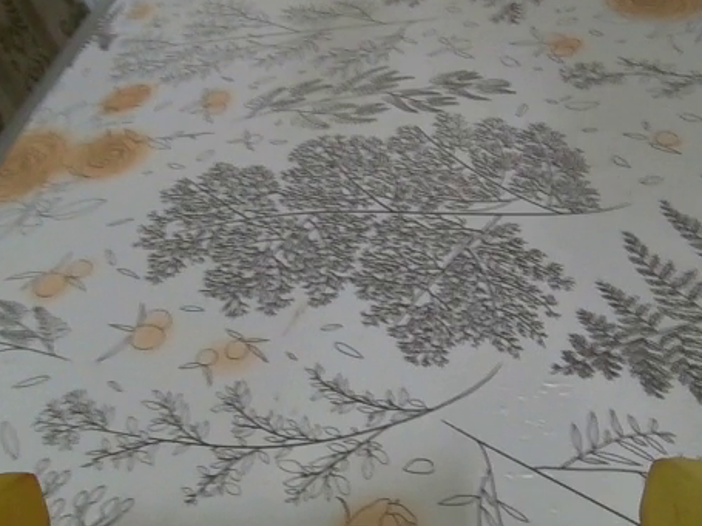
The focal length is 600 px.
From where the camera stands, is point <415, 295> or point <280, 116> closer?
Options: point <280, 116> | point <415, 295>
point <415, 295>
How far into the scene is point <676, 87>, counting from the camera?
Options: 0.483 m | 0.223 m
0.223 m
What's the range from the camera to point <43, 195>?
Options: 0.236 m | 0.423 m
0.236 m
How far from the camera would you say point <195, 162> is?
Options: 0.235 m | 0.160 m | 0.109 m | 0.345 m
0.235 m
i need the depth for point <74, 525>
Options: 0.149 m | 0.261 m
0.149 m
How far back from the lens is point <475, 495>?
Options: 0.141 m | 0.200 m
0.141 m
